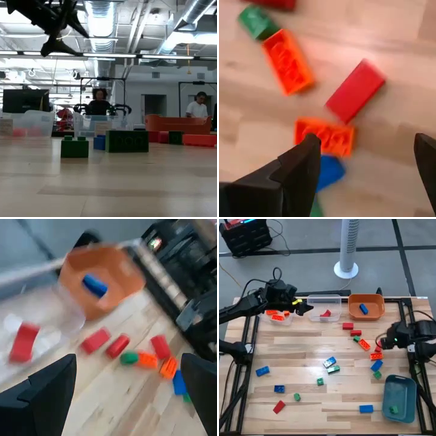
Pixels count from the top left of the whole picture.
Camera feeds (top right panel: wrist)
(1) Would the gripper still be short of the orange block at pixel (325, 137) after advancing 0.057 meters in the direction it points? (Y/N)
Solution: Y
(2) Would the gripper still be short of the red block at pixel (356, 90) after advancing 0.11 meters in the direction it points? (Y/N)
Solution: N
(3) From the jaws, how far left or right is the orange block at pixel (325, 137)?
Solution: 0.035 meters left
